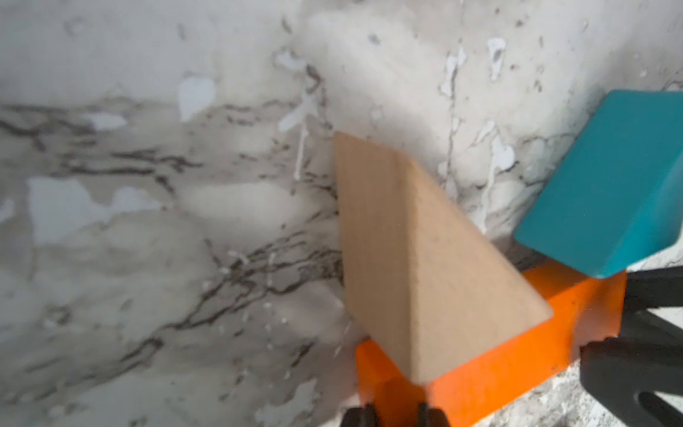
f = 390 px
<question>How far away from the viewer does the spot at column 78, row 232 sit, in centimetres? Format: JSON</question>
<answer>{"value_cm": 7}</answer>
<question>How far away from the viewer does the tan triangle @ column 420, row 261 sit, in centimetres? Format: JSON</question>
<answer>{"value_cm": 6}</answer>
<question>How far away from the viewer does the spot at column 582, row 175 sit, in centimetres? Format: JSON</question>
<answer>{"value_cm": 11}</answer>
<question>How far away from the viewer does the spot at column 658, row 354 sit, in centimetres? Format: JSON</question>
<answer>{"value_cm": 10}</answer>
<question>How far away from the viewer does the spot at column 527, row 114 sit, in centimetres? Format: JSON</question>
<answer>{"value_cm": 10}</answer>
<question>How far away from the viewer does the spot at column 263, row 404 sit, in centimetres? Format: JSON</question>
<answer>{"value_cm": 9}</answer>
